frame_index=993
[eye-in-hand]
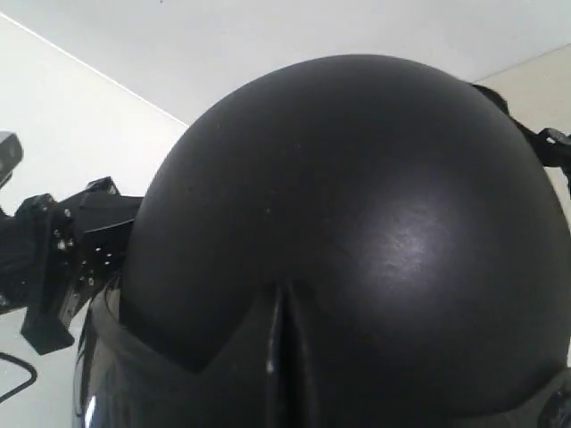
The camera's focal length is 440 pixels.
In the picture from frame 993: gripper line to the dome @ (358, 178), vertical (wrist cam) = up: 3.7 cm
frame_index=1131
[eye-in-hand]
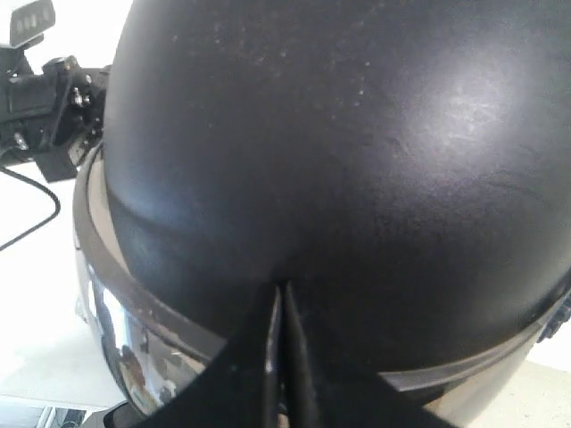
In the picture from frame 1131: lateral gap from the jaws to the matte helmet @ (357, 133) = right: 1.9 cm
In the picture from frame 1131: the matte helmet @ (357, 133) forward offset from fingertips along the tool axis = 0.6 cm
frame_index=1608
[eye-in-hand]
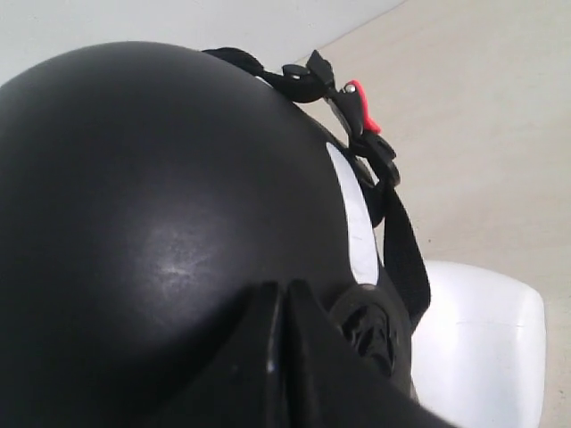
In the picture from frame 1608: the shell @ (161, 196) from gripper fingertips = 4.5 cm
